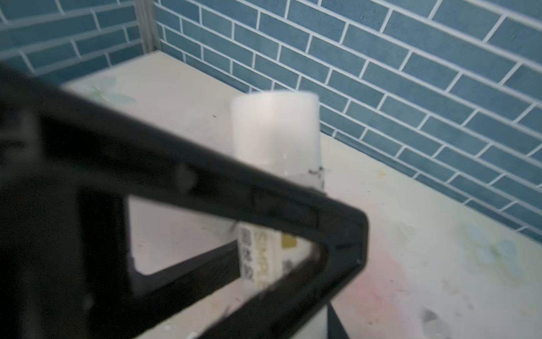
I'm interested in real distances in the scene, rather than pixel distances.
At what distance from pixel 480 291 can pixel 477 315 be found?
0.145 ft

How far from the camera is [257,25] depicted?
524mm

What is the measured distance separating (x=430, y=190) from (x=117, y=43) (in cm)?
82.7

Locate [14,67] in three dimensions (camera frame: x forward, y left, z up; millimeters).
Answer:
(468, 477, 178)

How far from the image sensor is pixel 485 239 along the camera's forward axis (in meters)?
0.426

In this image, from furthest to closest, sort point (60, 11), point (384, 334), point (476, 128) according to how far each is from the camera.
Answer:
point (60, 11), point (476, 128), point (384, 334)

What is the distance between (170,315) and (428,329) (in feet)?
1.249

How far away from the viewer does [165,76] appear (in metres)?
0.589

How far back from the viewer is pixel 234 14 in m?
0.534

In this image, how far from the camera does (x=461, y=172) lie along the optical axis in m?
0.474

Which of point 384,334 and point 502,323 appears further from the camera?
point 502,323

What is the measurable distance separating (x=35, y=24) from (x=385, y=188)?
2.430ft

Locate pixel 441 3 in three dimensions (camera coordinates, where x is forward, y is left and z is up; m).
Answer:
(0.359, -0.270, 0.244)

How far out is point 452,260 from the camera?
382 millimetres

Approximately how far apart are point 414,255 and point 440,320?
9.3cm

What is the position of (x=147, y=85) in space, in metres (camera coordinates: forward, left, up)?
(0.552, 0.282, 0.178)

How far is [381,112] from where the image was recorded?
0.493 m

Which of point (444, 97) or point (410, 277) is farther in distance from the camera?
point (444, 97)

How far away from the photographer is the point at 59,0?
0.487m

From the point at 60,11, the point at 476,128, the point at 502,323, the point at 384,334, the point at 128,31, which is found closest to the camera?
the point at 384,334

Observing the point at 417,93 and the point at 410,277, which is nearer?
the point at 410,277

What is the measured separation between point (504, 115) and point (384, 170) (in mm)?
219

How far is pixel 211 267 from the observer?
0.078m
